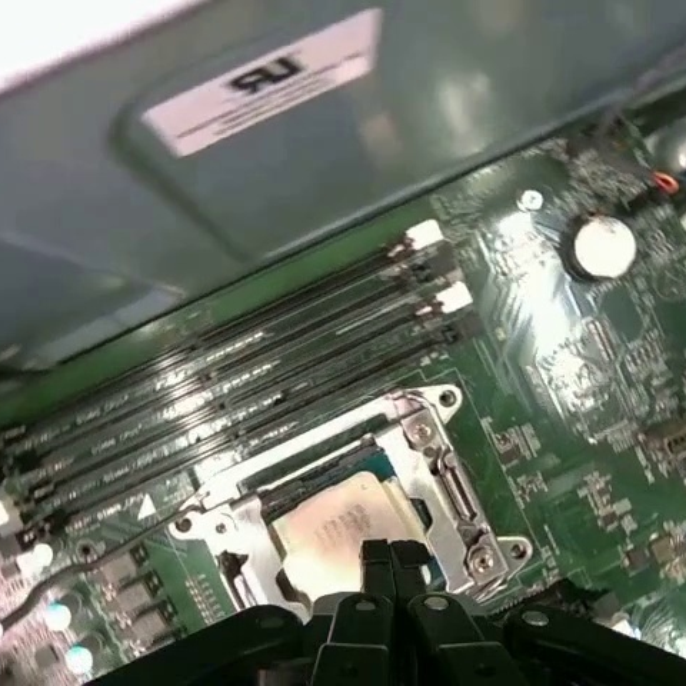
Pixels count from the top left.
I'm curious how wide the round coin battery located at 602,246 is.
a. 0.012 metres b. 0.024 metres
b
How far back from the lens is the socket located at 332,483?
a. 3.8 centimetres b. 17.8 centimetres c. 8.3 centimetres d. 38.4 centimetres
b
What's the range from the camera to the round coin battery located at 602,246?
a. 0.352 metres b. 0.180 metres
b
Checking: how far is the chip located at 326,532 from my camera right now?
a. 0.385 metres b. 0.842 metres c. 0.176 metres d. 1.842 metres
c
